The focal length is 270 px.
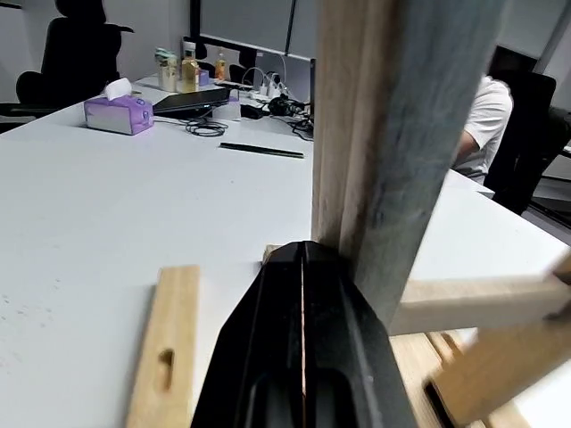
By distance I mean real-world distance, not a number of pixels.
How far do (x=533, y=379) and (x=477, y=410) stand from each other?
42 millimetres

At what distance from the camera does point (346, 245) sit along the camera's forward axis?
7.9 cm

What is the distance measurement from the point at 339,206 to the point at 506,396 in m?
0.158

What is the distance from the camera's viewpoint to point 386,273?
0.081 m

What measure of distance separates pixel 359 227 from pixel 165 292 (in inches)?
8.56

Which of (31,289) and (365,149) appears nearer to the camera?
(365,149)

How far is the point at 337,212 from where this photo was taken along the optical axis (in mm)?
82

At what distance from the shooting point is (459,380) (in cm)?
16.6

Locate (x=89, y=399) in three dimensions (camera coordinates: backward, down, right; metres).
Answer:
(-0.174, 0.108, -0.133)

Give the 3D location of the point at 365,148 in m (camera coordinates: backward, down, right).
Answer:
(-0.062, -0.019, 0.016)

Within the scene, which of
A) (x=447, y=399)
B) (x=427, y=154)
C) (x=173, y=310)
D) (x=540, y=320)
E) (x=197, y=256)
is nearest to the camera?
(x=427, y=154)

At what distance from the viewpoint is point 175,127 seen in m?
0.738

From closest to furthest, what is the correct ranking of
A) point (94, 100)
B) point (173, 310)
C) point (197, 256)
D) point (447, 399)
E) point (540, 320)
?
point (540, 320)
point (447, 399)
point (173, 310)
point (197, 256)
point (94, 100)

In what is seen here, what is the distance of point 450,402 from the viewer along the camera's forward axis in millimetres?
172

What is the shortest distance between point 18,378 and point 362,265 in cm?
24.0

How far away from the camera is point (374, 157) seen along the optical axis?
6.1 cm

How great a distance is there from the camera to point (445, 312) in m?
0.101

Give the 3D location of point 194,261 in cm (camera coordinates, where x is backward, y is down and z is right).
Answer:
(-30.7, 3.4, -11.4)

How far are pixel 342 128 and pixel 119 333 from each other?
0.778 ft

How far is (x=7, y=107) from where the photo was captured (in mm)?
957

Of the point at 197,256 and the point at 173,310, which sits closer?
the point at 173,310

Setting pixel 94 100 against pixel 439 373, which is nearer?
pixel 439 373
